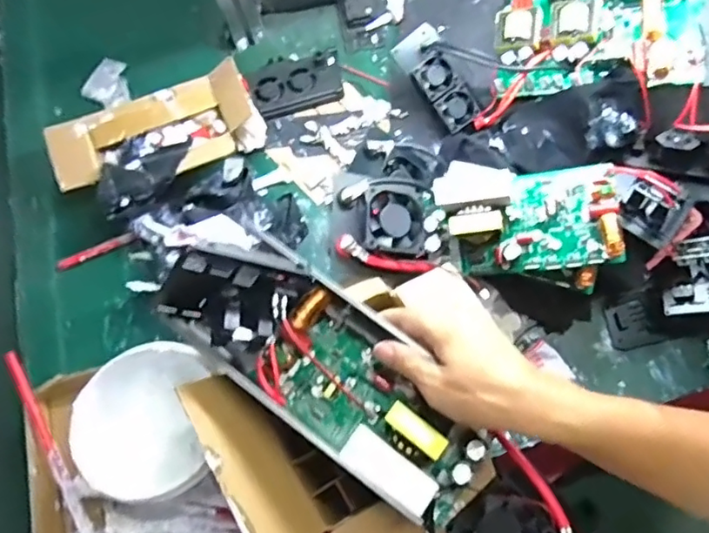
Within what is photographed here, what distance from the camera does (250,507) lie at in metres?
0.414

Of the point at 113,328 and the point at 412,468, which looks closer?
the point at 412,468

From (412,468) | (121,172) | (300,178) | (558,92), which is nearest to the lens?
(412,468)

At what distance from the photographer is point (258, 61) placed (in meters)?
0.714

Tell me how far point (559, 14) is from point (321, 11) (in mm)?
329

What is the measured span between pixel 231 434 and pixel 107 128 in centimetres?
39.8

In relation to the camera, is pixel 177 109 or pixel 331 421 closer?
pixel 331 421

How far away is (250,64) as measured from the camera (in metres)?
0.710

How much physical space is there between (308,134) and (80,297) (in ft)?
1.028

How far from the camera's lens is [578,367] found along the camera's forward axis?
0.608 metres

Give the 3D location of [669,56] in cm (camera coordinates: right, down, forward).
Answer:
(32.3, -21.5, 54.0)

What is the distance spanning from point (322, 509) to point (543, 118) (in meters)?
0.430

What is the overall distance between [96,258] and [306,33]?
378 mm

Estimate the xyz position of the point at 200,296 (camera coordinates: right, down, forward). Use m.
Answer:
(-0.120, 0.023, 0.467)

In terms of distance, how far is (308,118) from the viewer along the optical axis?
699 mm

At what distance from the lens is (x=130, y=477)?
0.519m

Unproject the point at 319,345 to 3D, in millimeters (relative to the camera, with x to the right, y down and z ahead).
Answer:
(-28, 65, 484)

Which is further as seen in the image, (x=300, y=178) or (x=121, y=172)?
(x=300, y=178)

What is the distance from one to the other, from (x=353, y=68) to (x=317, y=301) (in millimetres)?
384

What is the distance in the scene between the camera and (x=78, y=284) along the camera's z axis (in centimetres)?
66.6

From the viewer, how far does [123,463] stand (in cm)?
52.1

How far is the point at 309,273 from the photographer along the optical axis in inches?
17.30

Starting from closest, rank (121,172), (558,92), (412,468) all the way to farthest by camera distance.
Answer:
(412,468), (558,92), (121,172)
